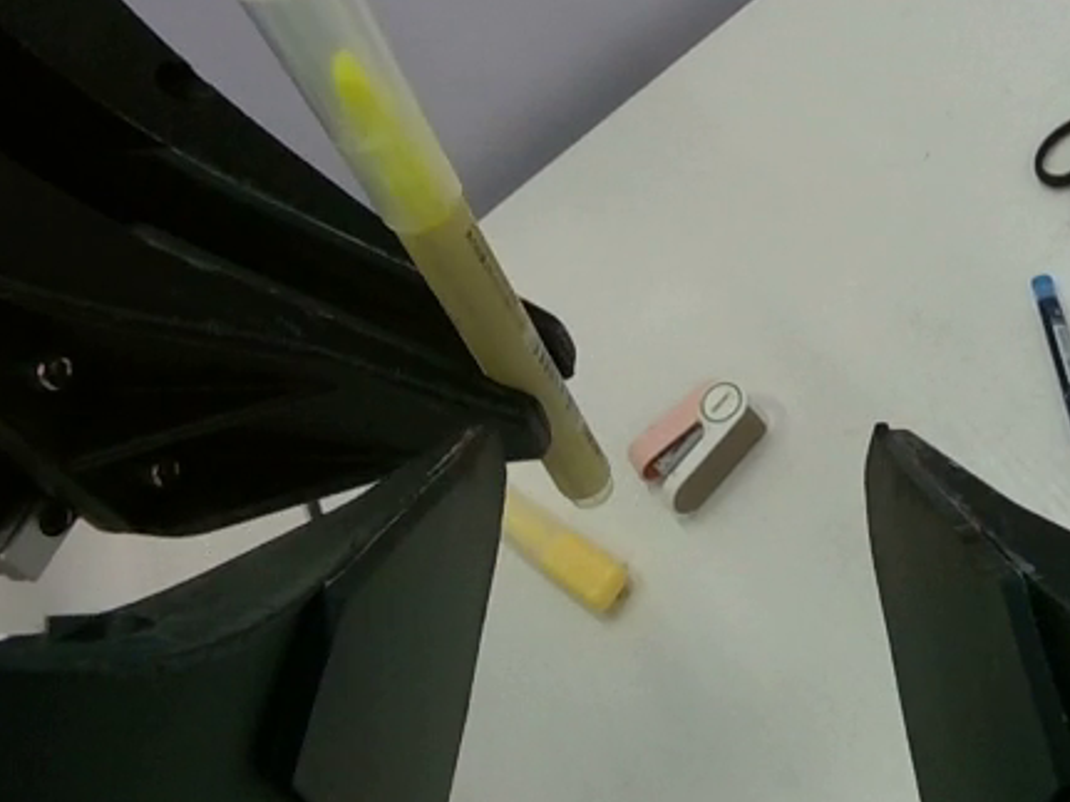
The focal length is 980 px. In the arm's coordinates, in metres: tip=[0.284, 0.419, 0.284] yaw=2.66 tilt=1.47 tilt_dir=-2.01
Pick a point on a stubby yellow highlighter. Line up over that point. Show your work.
Stubby yellow highlighter: at (564, 552)
Going straight down, the gripper lands at: (997, 763)
Gap right in the image ≈ -0.183 m
Gap up in the image ≈ 0.105 m
Image right, in the arm's axes = (cos(yaw), sin(yaw)) = (cos(2.66), sin(2.66)) = (-0.886, 0.463)
Image up, in the arm's axes = (-sin(yaw), cos(yaw)) = (-0.463, -0.886)
Move = gap right * image right + gap up * image up = -0.183 * (-0.886, 0.463) + 0.105 * (-0.463, -0.886) = (0.114, -0.178) m
New position = tip + move = (0.284, 0.419) + (0.114, -0.178) = (0.398, 0.241) m
Length of the move = sqrt(0.114^2 + (-0.178)^2) = 0.211 m
Lined up before the move (within 0.02 m)? 0.211 >= 0.02, so no
